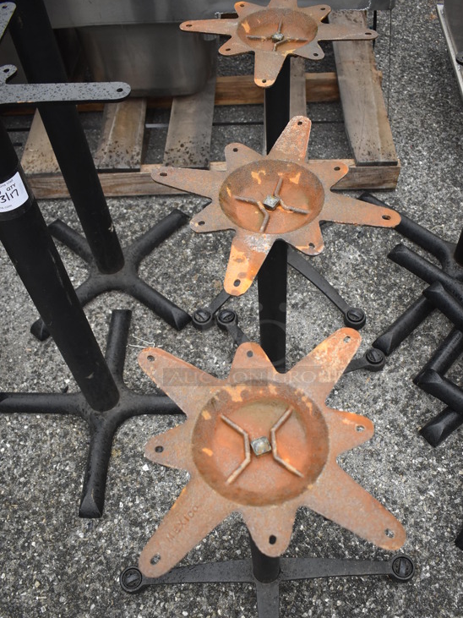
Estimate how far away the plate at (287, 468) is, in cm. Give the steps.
Edge pixels: (147, 543), (404, 543)
True size ≈ 30.1 cm
Apparent size = 404 - 147 = 257 px
Focal length ≈ 580 px
Depth = focal length * true size / apparent size = 580 * 30.1 / 257 = 67.9 cm
